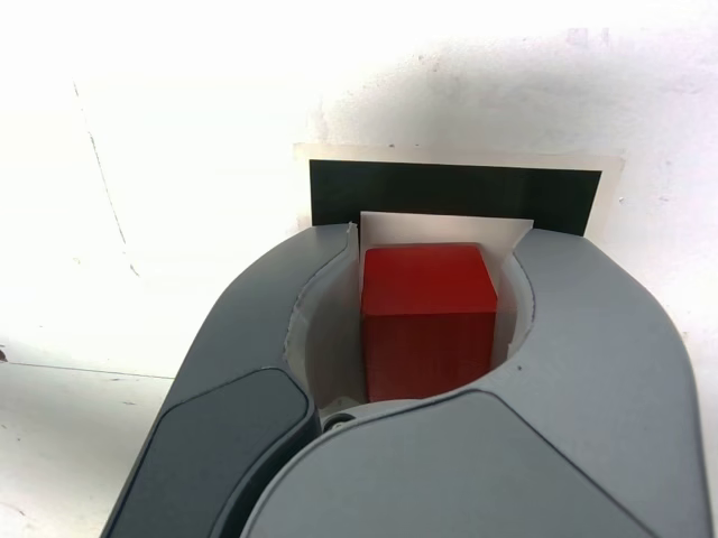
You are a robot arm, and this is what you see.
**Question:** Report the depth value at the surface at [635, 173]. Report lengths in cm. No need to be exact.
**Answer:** 14 centimetres

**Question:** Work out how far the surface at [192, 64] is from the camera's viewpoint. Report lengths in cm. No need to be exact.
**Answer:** 14 centimetres

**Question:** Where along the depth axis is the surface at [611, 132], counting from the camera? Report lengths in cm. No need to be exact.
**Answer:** 14 centimetres

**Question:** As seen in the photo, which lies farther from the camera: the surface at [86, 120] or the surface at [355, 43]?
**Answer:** the surface at [86, 120]

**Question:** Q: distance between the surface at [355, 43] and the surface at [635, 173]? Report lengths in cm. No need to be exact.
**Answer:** 10 centimetres

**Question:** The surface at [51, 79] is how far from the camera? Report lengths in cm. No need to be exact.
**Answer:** 15 centimetres

